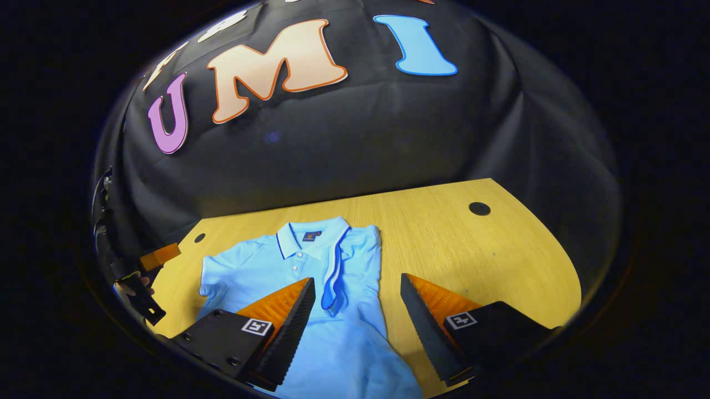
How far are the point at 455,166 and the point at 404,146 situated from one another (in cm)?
17.7

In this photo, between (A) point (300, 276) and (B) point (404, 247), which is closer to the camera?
(A) point (300, 276)

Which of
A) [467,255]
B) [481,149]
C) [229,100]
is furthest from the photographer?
[481,149]

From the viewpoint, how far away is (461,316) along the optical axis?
64 millimetres

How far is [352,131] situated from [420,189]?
244mm

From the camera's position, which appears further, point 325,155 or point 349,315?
point 325,155

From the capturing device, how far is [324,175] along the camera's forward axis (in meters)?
0.433

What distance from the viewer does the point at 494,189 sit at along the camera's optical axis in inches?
14.93

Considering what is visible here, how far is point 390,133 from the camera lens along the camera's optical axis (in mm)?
375

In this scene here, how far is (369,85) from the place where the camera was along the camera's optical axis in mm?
304

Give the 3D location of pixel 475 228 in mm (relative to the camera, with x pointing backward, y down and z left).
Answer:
(-293, 55, -239)

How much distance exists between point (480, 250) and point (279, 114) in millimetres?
514

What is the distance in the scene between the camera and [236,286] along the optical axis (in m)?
0.260

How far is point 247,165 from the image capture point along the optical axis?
39.7 cm

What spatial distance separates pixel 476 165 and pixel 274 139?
1.917 feet

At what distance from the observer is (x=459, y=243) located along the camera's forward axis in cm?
27.3

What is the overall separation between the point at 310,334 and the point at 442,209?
373 millimetres

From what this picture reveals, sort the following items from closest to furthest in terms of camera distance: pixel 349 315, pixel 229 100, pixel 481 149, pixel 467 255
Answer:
pixel 349 315
pixel 467 255
pixel 229 100
pixel 481 149

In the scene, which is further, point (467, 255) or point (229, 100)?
point (229, 100)

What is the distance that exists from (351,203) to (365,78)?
13.76 inches

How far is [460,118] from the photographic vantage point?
1.159 feet

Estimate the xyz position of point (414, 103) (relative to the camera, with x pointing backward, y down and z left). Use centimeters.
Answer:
(-33.1, -26.3, -13.7)

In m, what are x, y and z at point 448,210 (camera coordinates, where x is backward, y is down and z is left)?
(-0.357, 0.016, -0.208)
